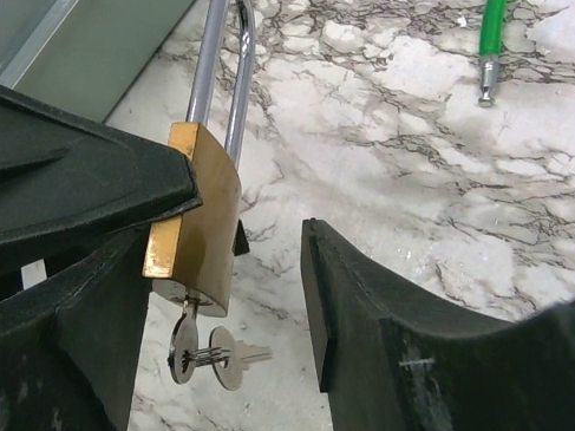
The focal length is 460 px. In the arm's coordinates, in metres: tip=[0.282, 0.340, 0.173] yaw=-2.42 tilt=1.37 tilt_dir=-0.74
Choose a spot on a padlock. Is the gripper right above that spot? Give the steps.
Padlock: at (191, 246)
Where the gripper would land: (228, 232)
Gap right in the picture ~ 0.004 m
Gap up in the picture ~ -0.013 m
Picture right, in the arm's axes = (cos(yaw), sin(yaw)) = (cos(-2.42), sin(-2.42)) = (-0.751, -0.661)
Picture up, in the arm's axes = (-sin(yaw), cos(yaw)) = (0.661, -0.751)
Move = gap right * picture right + gap up * picture up = 0.004 * (-0.751, -0.661) + (-0.013) * (0.661, -0.751) = (-0.012, 0.007) m
New position = tip + move = (0.282, 0.340) + (-0.012, 0.007) = (0.270, 0.347) m
Length of the move = sqrt((-0.012)**2 + 0.007**2) = 0.014 m
Lined up (within 0.02 m)? 0.014 < 0.02, so yes
